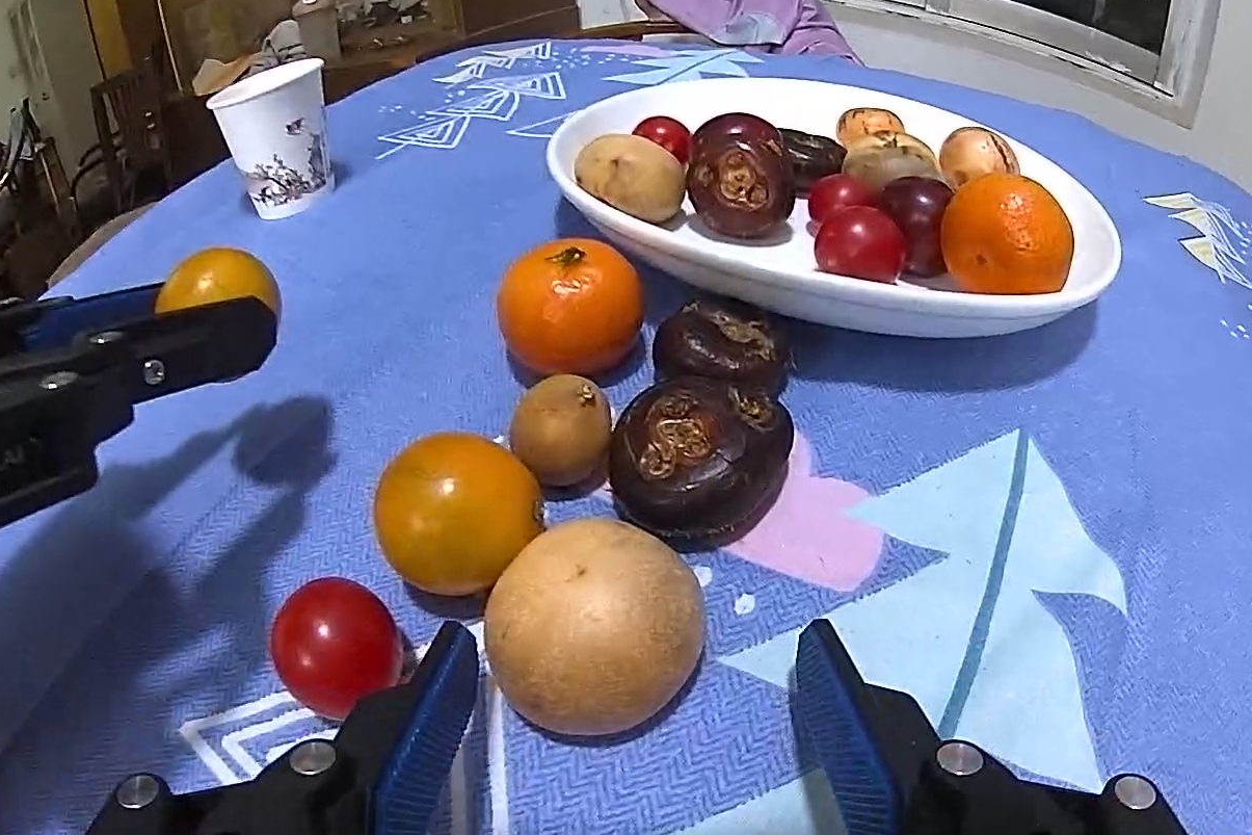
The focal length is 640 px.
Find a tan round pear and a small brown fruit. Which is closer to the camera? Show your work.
Tan round pear: at (595, 625), depth ≈ 11.3 cm
Small brown fruit: at (561, 429), depth ≈ 15.6 cm
Comparison: 11.3 < 15.6
Closer to the camera: tan round pear
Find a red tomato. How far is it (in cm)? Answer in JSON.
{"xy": [336, 646], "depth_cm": 11.6}
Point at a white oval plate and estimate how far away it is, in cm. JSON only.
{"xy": [1076, 290], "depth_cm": 16.8}
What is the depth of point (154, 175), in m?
1.30
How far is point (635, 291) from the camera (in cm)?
18.4
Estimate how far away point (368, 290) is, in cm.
24.5
